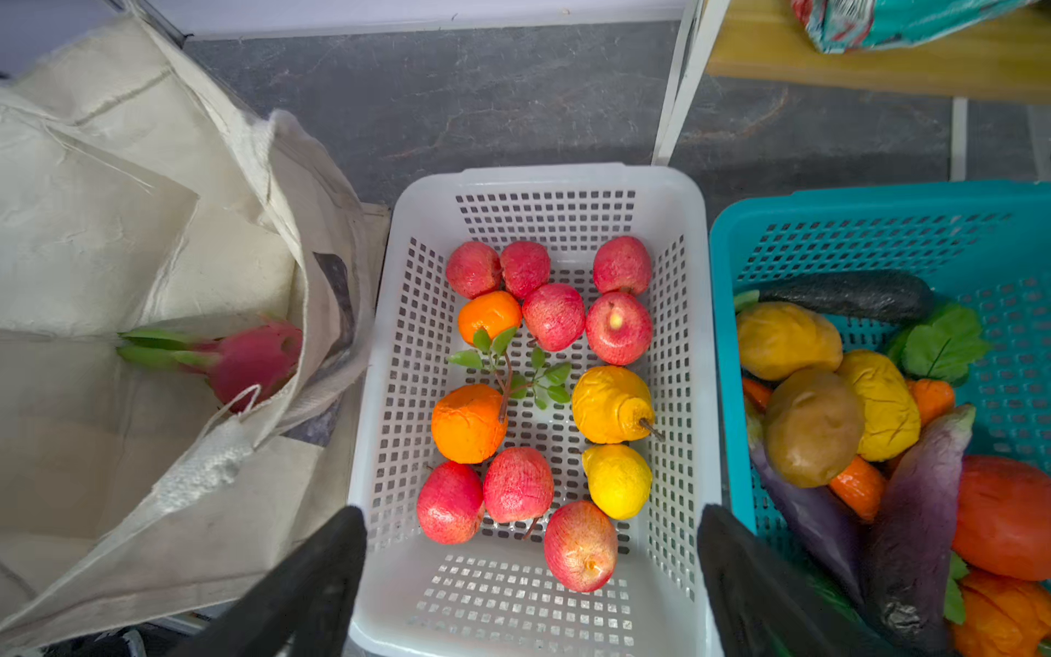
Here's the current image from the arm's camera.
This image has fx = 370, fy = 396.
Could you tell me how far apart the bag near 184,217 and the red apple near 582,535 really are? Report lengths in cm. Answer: 44.7 centimetres
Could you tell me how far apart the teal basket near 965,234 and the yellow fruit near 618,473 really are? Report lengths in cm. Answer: 31.9 centimetres
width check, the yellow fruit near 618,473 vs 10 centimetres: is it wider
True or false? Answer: False
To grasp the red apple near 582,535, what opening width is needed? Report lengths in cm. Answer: 5.6 centimetres
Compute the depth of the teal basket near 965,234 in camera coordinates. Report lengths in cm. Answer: 28.4 centimetres
